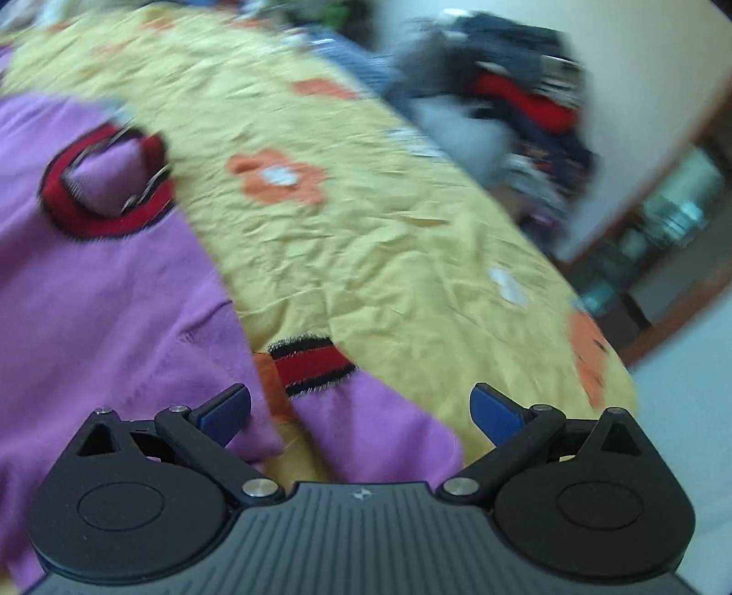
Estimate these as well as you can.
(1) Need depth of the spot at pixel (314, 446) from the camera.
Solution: It's 6.8 inches away.
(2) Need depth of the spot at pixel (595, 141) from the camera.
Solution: It's 59.8 inches away.
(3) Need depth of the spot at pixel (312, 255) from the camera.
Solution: It's 10.3 inches away.
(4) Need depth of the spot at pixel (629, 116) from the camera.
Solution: It's 51.5 inches away.
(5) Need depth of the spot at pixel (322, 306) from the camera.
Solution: It's 9.3 inches away.
